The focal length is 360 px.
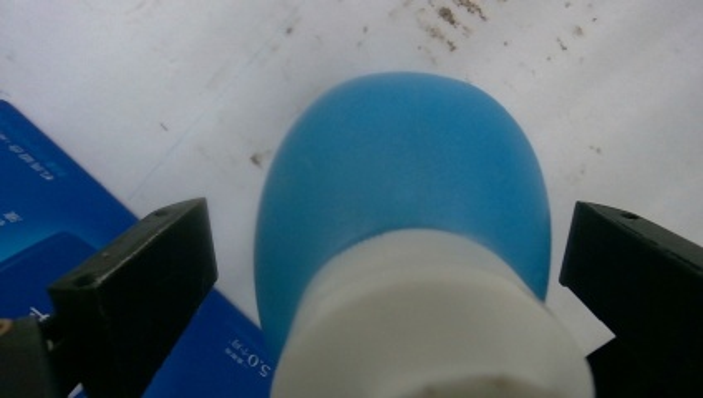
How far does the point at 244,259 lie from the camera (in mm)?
237

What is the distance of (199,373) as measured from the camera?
189 millimetres

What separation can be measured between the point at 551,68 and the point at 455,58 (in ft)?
0.178

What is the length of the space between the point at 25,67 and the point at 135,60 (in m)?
0.064

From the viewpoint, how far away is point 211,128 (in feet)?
0.703

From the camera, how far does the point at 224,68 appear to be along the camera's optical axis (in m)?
0.205

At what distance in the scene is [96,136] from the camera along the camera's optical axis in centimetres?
21.7

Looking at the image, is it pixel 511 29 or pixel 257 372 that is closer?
pixel 511 29

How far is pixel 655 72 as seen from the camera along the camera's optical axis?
199 mm

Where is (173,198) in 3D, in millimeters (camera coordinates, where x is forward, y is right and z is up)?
(227, -113, 1)

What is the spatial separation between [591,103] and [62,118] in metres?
0.312

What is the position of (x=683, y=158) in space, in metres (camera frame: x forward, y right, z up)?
(0.212, 0.197, 0.024)

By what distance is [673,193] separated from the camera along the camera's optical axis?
0.716 ft

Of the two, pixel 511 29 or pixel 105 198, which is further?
pixel 105 198

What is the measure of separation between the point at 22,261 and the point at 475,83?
0.237 meters

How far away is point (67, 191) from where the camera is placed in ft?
0.655
